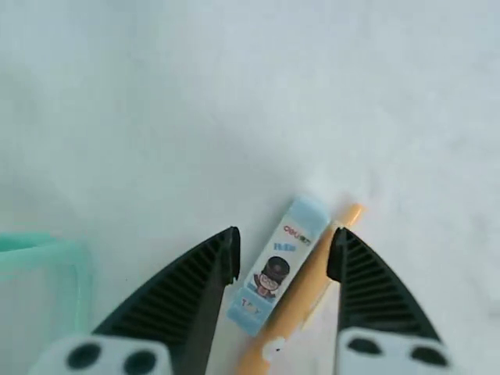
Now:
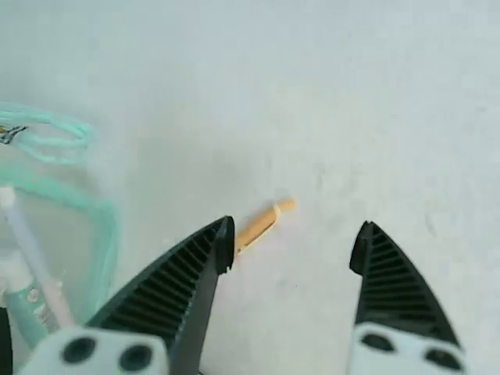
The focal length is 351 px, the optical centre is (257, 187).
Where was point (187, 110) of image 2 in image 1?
[190, 51]
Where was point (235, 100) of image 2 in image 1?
[285, 35]
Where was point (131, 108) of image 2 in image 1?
[81, 43]
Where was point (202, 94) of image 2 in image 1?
[218, 20]
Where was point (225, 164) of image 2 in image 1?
[266, 161]
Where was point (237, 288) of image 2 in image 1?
[289, 364]
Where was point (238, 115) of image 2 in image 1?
[291, 66]
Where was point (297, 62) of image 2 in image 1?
out of view
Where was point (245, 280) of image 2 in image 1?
[302, 353]
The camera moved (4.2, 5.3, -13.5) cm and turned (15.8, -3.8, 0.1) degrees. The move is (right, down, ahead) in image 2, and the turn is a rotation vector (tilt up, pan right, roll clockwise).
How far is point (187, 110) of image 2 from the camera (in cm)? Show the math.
In image 1: (190, 51)
Lens distortion: small
Without the rotation = (190, 51) rotated by (-15.8, 3.8, -0.1) degrees = (217, 155)
Shift in y = 155 − 110 = 45 px
Pixels from centre = 155 − 187 = -32 px
Depth = (focal length × move down − pixels from centre × move ahead) ÷ shift = (351 × 5.3 − (-32) × (-13.5)) ÷ 45 = (1860.3 − 432) ÷ 45 = 1428.3 ÷ 45 = 31.7 cm
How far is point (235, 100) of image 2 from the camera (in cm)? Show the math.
In image 1: (285, 35)
Lens distortion: small
Without the rotation = (285, 35) rotated by (-15.8, 3.8, -0.1) degrees = (306, 139)
Shift in x = 306 − 235 = 71 px
Pixels from centre = 306 − 257 = 49 px
Depth = (focal length × move right − pixels from centre × move ahead) ÷ shift = (351 × 4.2 − 49 × (-13.5)) ÷ 71 = (1474.2 − (-661.5)) ÷ 71 = 2135.7 ÷ 71 = 30.1 cm
